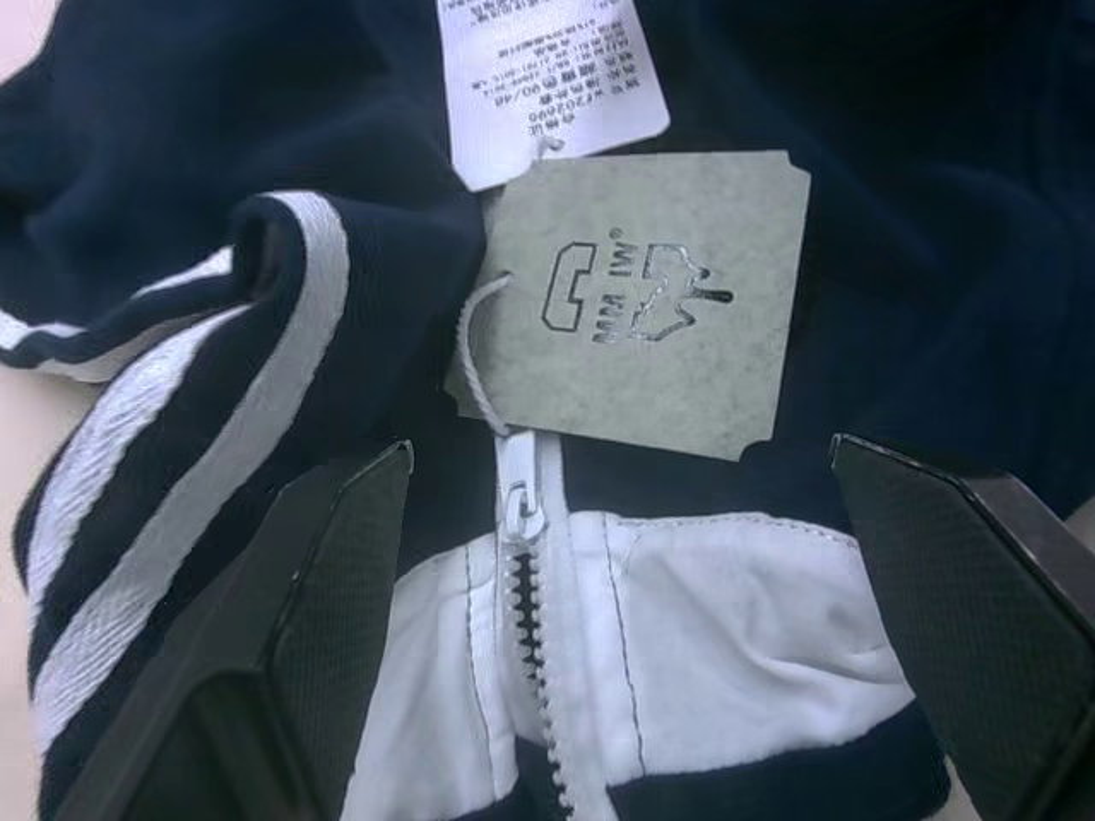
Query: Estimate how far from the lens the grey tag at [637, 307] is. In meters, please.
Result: 0.133m.
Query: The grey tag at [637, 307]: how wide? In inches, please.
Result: 2.5in.
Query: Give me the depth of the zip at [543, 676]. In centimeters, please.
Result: 11.4cm.
